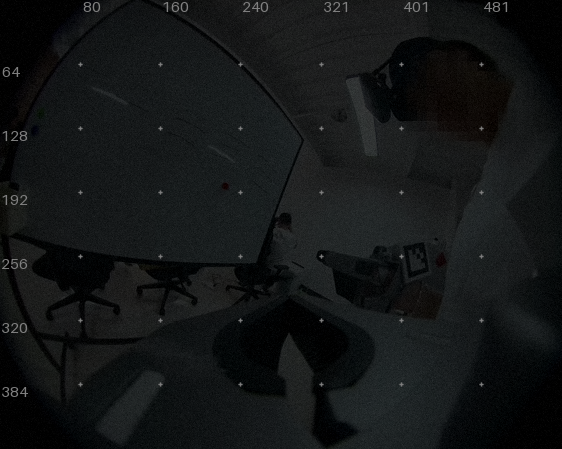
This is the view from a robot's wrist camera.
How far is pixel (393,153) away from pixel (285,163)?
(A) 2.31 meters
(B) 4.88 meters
A
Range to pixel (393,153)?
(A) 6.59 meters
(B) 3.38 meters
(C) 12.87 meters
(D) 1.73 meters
D
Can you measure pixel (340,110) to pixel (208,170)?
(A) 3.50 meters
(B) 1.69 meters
B
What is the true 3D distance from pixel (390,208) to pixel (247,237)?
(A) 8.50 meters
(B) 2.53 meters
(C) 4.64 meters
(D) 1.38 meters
B
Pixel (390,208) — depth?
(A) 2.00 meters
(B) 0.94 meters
A
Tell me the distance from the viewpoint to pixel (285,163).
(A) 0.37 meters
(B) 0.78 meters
B
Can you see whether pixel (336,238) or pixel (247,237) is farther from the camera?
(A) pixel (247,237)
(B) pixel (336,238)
B
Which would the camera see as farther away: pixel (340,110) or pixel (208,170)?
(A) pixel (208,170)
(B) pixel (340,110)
B
